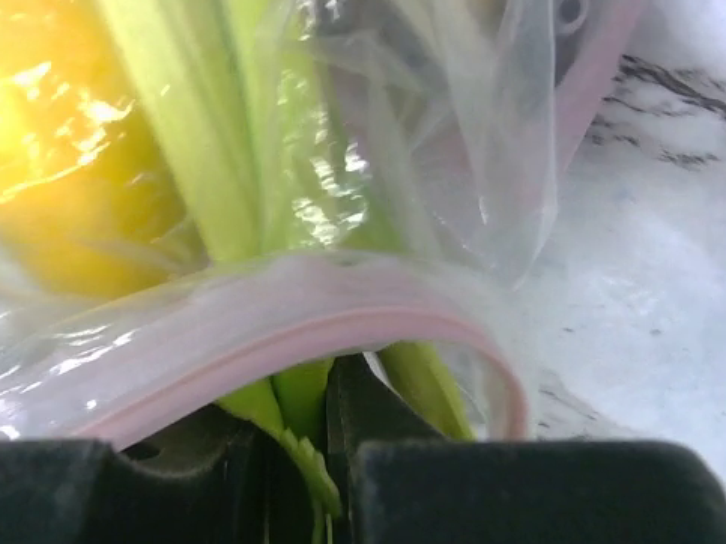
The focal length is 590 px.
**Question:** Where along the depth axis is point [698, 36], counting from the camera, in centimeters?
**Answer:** Approximately 14.0 centimeters.

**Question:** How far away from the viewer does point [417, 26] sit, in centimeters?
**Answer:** The camera is 15.4 centimeters from point [417, 26].

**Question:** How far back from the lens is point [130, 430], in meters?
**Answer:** Its depth is about 0.088 meters.

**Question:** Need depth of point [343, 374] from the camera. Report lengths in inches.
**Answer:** Roughly 4.2 inches.

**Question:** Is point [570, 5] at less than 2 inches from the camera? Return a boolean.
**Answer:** false

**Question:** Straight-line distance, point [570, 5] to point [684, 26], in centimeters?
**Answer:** I get 2.6 centimeters.

